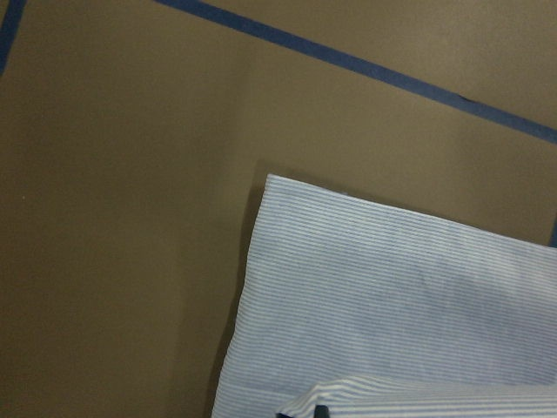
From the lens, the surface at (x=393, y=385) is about 21.3 cm away.
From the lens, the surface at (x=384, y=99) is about 27.9 cm away.
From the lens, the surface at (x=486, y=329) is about 28.4 cm away.
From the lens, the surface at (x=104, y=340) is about 25.8 cm away.
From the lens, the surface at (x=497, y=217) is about 28.8 cm away.
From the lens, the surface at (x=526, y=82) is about 28.9 cm away.
